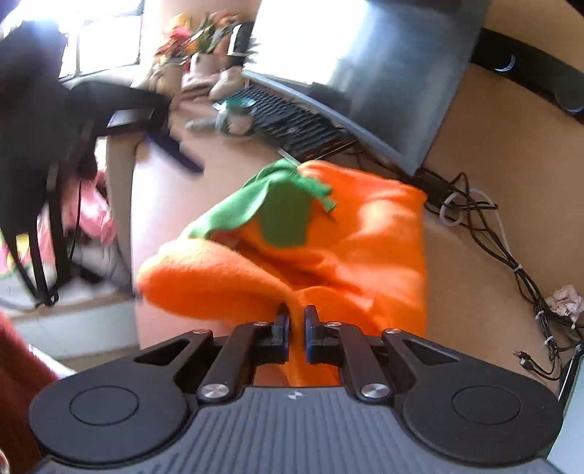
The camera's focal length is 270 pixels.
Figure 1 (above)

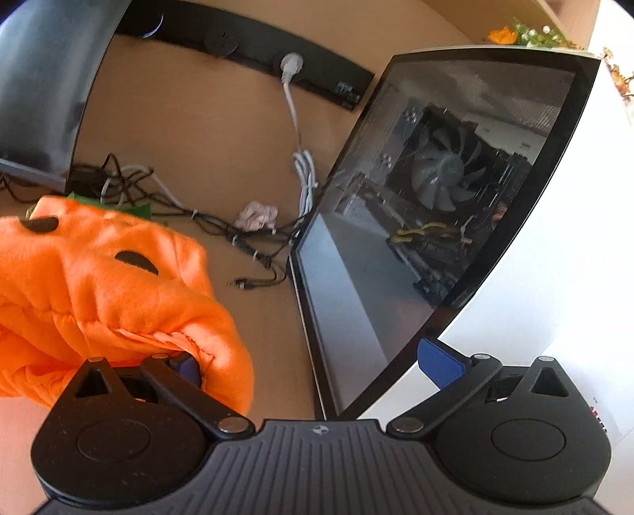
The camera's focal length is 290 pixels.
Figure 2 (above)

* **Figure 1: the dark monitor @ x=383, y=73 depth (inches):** 12.5
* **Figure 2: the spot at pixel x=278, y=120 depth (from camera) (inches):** 17.8
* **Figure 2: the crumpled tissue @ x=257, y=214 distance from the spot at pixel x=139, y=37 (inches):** 15.7
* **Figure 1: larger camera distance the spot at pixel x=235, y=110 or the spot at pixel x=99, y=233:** spot at pixel x=99, y=233
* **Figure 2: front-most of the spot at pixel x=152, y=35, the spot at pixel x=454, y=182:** spot at pixel x=454, y=182
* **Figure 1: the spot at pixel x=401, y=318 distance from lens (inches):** 6.3
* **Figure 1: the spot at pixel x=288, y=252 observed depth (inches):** 8.4
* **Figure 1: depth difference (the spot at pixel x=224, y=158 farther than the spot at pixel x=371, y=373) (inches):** 13.9
